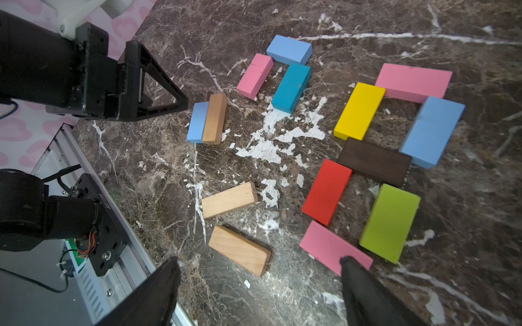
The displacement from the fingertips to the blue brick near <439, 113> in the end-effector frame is 17.0 cm right, 5.0 cm up and 11.3 cm forward.
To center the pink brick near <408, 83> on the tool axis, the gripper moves 15.4 cm right and 7.3 cm up.
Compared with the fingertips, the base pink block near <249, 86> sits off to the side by 1.7 cm left.
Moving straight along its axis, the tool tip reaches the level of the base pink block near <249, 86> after 22.4 cm.
